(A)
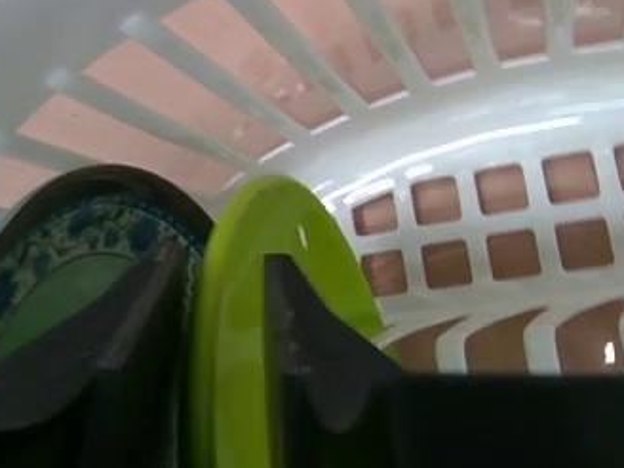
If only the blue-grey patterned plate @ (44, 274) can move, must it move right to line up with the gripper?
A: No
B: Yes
B
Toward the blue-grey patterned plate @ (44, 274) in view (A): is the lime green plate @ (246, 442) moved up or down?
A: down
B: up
B
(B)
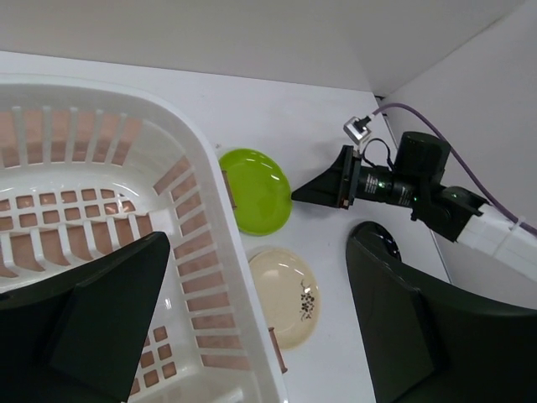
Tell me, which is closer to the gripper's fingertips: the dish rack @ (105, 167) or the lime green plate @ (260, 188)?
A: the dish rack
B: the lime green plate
A
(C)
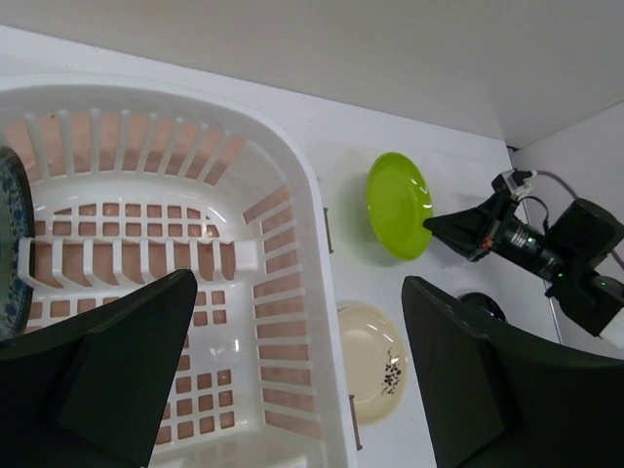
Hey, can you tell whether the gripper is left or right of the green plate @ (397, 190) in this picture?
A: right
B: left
B
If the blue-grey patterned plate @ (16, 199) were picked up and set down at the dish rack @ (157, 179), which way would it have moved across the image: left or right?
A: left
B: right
B
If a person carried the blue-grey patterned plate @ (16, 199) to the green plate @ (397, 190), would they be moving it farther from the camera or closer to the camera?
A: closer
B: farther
B
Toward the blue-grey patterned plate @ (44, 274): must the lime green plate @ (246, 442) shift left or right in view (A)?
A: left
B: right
A
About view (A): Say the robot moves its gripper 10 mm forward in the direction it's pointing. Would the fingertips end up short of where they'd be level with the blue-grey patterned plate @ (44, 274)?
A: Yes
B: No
A
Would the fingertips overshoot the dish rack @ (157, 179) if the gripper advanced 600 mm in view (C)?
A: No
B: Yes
B
